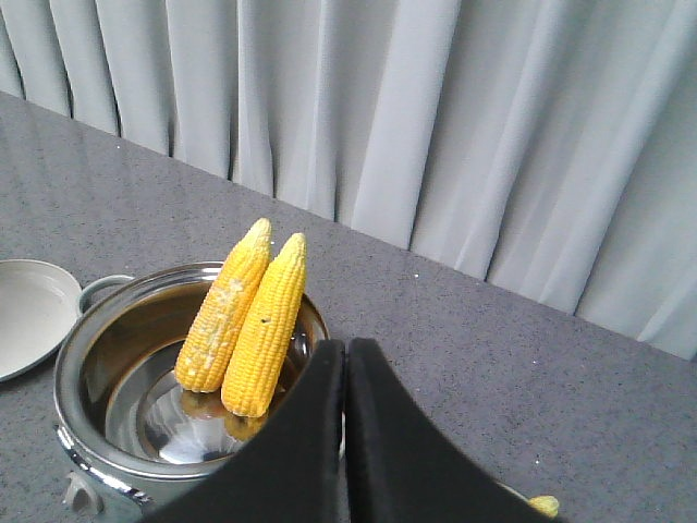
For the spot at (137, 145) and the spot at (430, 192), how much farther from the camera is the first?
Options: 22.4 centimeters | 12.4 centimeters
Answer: 22.4 centimeters
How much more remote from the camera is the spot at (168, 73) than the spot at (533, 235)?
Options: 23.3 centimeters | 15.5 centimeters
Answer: 15.5 centimeters
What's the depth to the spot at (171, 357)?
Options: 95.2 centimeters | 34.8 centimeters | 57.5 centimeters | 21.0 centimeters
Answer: 57.5 centimeters
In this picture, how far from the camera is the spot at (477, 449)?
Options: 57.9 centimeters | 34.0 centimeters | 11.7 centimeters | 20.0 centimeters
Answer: 57.9 centimeters
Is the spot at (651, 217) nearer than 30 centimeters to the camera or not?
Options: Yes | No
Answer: No
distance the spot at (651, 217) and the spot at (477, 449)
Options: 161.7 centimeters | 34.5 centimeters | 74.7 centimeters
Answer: 34.5 centimeters
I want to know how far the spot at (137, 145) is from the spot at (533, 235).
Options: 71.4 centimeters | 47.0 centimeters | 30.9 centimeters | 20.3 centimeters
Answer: 71.4 centimeters
